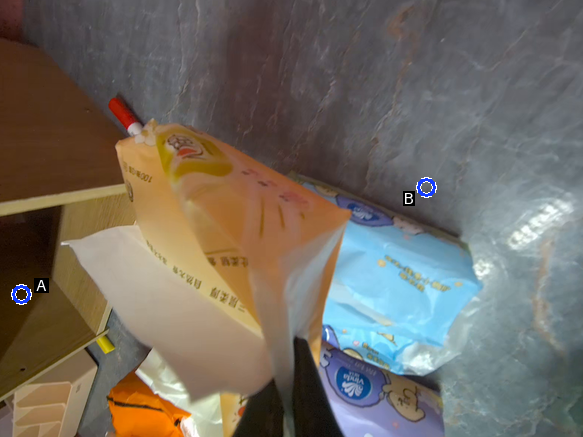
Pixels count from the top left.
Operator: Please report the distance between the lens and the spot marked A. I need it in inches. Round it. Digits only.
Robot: 15
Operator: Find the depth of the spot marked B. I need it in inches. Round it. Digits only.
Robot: 7
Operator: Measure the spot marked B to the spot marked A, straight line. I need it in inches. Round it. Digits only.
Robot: 23
